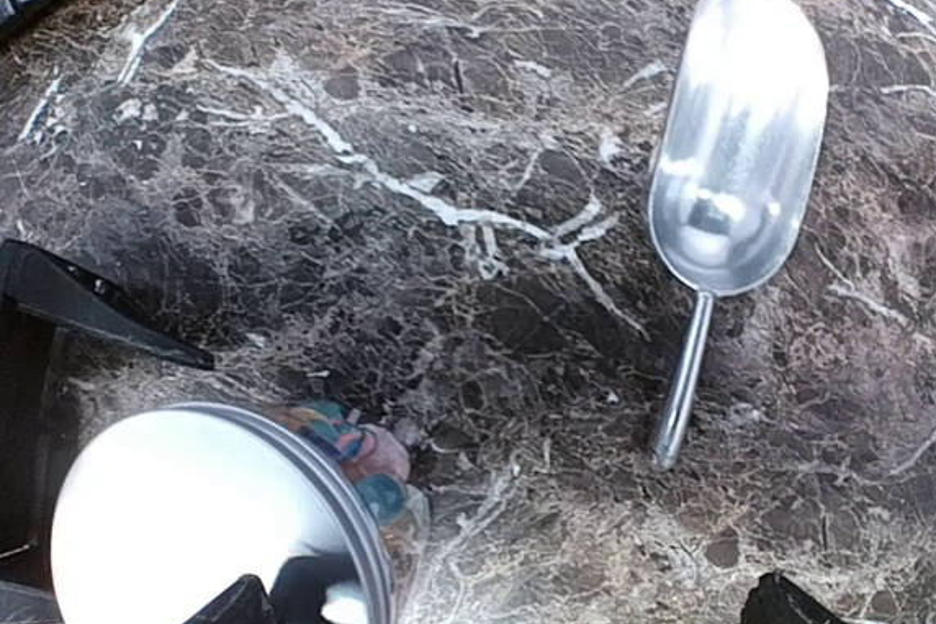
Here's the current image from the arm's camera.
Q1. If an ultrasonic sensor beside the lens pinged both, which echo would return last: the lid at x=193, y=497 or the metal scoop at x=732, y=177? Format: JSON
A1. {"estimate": "the metal scoop"}

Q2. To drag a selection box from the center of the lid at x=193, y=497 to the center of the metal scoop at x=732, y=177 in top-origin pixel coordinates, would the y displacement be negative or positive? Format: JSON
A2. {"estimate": "negative"}

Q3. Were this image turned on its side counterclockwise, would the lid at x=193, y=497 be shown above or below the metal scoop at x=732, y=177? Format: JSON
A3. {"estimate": "below"}

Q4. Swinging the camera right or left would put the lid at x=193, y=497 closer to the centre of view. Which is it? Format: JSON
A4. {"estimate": "left"}

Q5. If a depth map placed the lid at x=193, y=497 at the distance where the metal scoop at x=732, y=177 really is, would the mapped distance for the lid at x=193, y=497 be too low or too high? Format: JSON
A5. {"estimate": "too high"}

